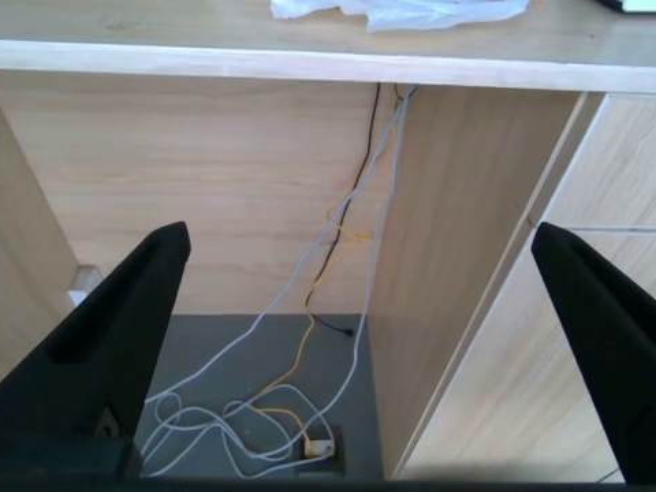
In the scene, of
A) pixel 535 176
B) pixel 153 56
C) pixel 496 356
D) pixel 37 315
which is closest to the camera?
pixel 153 56

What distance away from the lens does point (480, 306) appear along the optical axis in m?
0.497

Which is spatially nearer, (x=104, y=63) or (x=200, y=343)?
(x=104, y=63)

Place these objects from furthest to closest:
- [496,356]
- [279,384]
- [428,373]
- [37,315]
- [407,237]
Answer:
1. [279,384]
2. [37,315]
3. [407,237]
4. [428,373]
5. [496,356]

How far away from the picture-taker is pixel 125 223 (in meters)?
1.018

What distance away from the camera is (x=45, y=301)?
0.958 metres

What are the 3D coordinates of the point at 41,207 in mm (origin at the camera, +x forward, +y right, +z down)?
(941, -591, -80)

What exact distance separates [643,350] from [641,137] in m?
0.308

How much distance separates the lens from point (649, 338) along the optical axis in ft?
0.297

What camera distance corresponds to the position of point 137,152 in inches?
35.17

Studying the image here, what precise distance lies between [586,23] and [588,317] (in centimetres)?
33.5

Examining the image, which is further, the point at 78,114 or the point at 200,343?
the point at 200,343

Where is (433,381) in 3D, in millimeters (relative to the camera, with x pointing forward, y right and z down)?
(654, 155, 199)

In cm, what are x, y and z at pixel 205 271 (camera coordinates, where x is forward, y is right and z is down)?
(113.6, -30.4, 6.5)

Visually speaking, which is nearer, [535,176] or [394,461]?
[535,176]

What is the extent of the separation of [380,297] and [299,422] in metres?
0.357

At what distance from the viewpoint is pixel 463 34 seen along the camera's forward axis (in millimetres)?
302

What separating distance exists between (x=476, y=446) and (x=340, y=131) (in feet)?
2.004

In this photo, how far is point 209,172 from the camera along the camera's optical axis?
36.60 inches

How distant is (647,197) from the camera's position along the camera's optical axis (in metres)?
0.367

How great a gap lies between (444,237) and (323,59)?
1.302 feet

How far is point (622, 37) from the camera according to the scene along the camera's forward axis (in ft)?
1.070

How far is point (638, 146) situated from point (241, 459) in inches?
38.79
